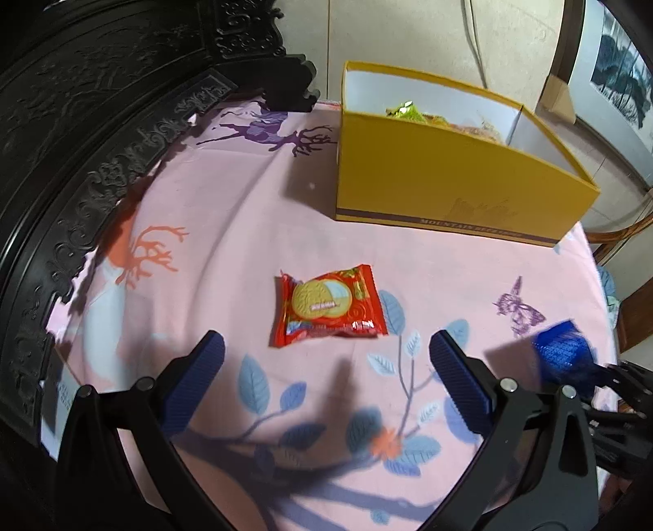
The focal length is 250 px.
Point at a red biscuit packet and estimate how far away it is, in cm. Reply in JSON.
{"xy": [338, 301], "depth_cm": 18.7}
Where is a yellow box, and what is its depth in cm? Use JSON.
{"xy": [409, 174], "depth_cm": 20.0}
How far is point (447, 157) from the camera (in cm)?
17.8
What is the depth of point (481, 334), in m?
0.19
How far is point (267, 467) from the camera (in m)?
0.13
